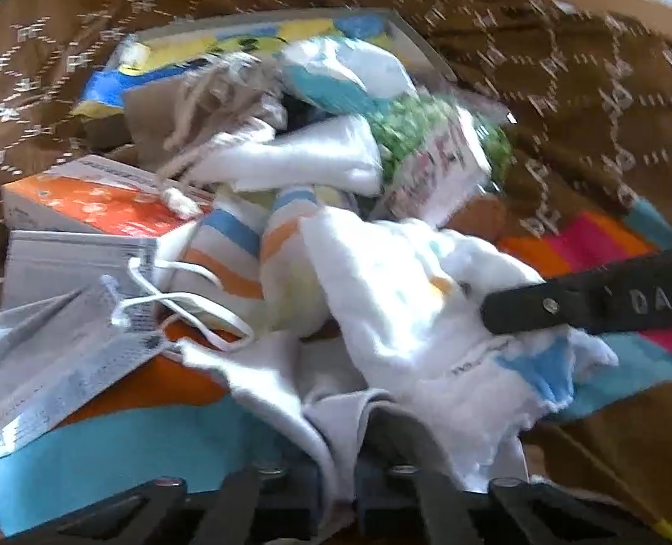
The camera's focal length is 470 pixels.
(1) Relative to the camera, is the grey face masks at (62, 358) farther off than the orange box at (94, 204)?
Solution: No
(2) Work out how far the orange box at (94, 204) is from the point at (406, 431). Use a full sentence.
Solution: The distance separating the orange box at (94, 204) and the point at (406, 431) is roughly 0.191 m.
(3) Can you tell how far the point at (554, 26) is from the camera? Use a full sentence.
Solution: Measured from the camera, the point at (554, 26) is 0.423 m away.
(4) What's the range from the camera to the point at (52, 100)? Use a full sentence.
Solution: The depth of the point at (52, 100) is 0.453 m.
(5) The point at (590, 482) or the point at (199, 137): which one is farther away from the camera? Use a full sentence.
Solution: Seen from the camera, of the point at (590, 482) and the point at (199, 137) the further one is the point at (199, 137).
